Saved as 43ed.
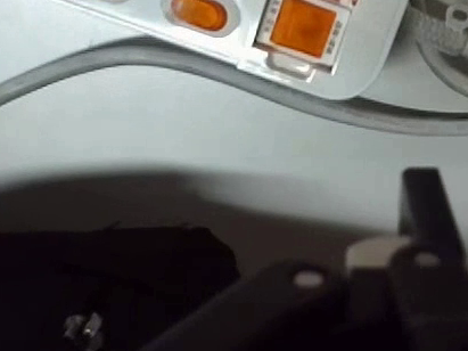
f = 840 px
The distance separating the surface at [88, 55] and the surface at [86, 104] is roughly 2.4 cm.
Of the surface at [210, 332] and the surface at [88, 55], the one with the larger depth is the surface at [88, 55].
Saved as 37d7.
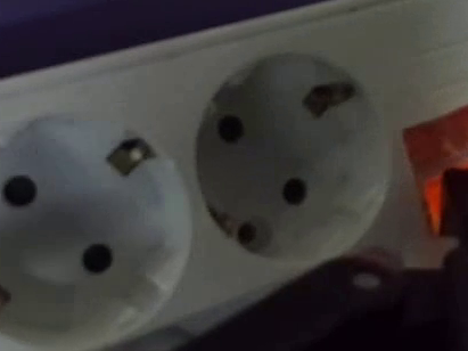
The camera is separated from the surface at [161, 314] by 14.9 cm.
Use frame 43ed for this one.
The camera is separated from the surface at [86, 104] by 38.2 cm.
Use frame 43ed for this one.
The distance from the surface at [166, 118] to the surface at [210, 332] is 27.5 cm.
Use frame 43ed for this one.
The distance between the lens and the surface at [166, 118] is 38.0 cm.
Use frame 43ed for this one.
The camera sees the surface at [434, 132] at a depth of 36.1 cm.
